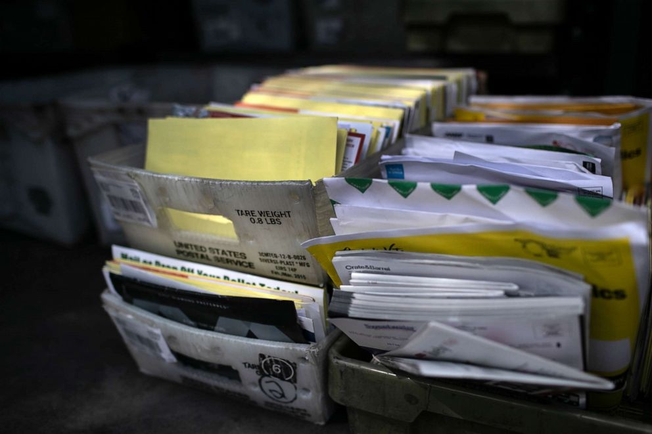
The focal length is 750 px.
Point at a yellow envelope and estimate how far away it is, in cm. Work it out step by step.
Location: (244, 148)
Endpoints: (148, 148), (336, 148)
Size in pixels = 336 - 148 = 188 px
Actual size ≈ 21.9 cm
Distance from the camera = focal length · actual size / size in pixels = 750 · 21.9 / 188 = 87.4 cm
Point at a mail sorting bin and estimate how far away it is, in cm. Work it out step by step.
Location: (228, 362)
Endpoints: (104, 307), (334, 406)
Size in pixels = √((334 - 104)² + (406 - 307)²) = 250 px
Actual size ≈ 29.7 cm
Distance from the camera = focal length · actual size / size in pixels = 750 · 29.7 / 250 = 89.1 cm
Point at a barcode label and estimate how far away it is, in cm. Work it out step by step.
Location: (124, 197)
Endpoints: (96, 170), (154, 226)
Size in pixels = √((154 - 96)² + (226 - 170)²) = 81 px
Actual size ≈ 9.8 cm
Distance from the camera = focal length · actual size / size in pixels = 750 · 9.8 / 81 = 90.7 cm
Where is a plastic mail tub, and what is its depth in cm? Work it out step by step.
Location: (234, 203)
Endpoints: (105, 192), (331, 232)
Size in pixels = √((331 - 105)² + (232 - 192)²) = 230 px
Actual size ≈ 26.1 cm
Distance from the camera = focal length · actual size / size in pixels = 750 · 26.1 / 230 = 85.1 cm
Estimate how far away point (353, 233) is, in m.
0.739
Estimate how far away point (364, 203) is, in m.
0.748
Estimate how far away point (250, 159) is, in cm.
87.0
